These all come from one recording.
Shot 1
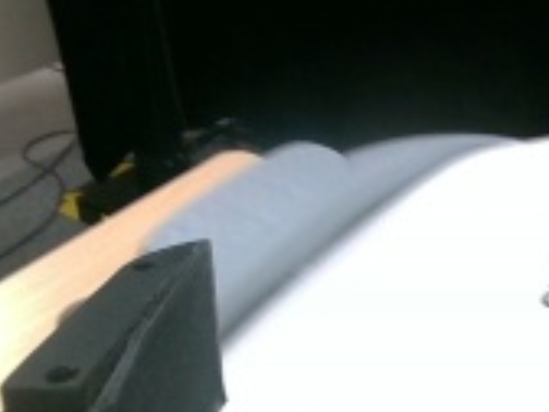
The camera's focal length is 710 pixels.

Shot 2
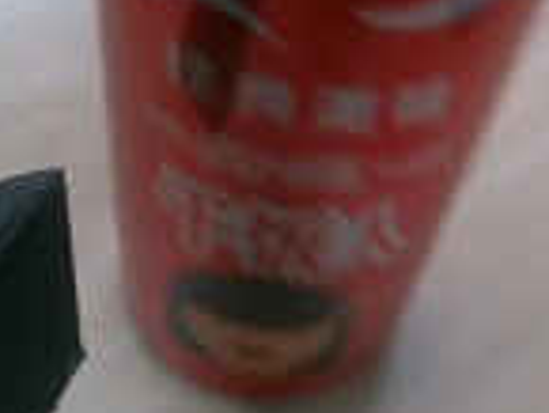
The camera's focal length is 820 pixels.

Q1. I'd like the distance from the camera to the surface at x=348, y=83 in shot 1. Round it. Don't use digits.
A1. One hundred forty-three centimetres.

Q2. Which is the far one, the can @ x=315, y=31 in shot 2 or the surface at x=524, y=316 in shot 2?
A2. The surface at x=524, y=316 in shot 2.

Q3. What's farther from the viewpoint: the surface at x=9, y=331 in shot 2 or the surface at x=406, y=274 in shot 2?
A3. The surface at x=406, y=274 in shot 2.

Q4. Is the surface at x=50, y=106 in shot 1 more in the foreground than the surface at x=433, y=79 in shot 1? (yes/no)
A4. No.

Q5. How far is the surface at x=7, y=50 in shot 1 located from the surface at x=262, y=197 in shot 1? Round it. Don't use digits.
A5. One hundred seventy-nine centimetres.

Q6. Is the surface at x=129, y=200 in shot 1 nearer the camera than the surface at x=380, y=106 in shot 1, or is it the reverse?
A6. The surface at x=380, y=106 in shot 1.

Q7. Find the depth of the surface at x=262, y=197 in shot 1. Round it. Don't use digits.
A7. Twenty centimetres.

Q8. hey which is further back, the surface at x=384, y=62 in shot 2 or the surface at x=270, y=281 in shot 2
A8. The surface at x=270, y=281 in shot 2.

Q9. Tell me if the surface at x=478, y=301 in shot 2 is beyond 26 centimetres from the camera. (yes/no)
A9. No.

